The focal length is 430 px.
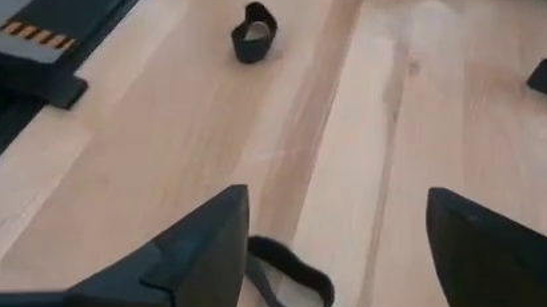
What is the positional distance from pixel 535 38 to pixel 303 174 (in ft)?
0.850

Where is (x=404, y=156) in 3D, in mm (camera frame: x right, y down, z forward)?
(86, 2, 279)

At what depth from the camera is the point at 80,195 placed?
0.255 metres

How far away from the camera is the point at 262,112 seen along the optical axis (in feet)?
0.978

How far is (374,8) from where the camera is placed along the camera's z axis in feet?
1.236

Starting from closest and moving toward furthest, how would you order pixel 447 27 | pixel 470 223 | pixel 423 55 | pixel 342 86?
pixel 470 223
pixel 342 86
pixel 423 55
pixel 447 27

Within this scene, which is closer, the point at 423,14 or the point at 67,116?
the point at 67,116

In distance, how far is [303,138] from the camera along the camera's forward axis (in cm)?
28.5

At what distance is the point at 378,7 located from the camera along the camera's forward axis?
379 millimetres

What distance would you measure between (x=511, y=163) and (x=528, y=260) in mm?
243

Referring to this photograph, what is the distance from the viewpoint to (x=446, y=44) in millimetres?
351

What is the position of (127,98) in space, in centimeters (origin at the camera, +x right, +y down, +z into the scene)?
(-9.9, -3.8, 30.1)

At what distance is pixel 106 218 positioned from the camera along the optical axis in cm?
24.7

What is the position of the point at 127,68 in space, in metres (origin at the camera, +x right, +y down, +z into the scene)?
(-0.105, -0.062, 0.318)

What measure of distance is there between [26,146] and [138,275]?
0.818ft

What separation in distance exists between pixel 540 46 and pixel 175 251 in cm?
39.1

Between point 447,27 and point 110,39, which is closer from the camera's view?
point 110,39

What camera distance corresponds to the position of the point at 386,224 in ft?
0.818

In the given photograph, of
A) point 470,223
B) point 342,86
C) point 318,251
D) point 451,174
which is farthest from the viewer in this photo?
point 342,86

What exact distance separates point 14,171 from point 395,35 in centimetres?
29.2

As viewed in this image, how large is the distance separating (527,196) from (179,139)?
0.223 meters

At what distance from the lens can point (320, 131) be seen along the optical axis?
29.0 cm

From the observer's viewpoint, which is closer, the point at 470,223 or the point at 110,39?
the point at 470,223
